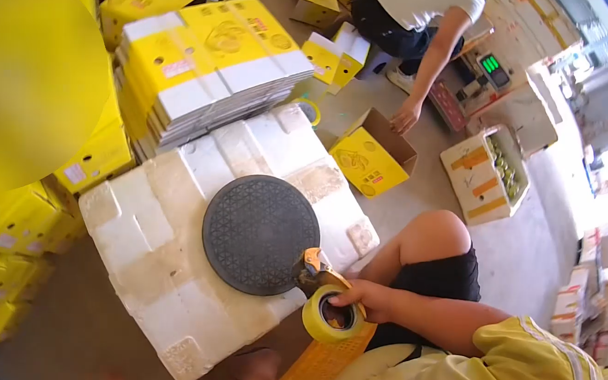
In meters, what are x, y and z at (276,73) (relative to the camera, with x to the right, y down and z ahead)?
(-0.058, -0.258, 0.586)

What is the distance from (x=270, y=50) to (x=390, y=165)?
0.539 metres

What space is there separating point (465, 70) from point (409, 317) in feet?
6.468

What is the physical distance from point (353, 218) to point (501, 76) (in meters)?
1.396

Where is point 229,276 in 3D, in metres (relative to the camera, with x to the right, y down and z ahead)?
(-0.142, 0.163, 0.505)

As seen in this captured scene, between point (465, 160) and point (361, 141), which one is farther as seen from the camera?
point (465, 160)

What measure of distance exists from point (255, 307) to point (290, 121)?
44.2 centimetres

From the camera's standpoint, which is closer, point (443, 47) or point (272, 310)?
point (272, 310)

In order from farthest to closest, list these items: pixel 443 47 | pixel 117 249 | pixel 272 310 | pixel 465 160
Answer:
pixel 465 160 > pixel 443 47 > pixel 272 310 > pixel 117 249

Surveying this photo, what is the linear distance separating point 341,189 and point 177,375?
1.815 feet

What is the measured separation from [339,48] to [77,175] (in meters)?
0.909

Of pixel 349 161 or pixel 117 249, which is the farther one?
pixel 349 161

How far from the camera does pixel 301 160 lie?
2.182ft

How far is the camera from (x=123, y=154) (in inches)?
18.18

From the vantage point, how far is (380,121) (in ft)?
3.143

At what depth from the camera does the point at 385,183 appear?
98.2 centimetres

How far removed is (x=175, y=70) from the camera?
0.482 meters

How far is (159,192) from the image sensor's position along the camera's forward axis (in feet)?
1.672

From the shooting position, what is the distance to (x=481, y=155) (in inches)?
44.42

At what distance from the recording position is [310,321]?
0.437 metres

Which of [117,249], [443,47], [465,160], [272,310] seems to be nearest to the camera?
[117,249]

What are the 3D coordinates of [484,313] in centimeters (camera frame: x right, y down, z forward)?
(29.9, 19.1, 36.0)

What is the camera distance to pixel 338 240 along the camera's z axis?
647mm
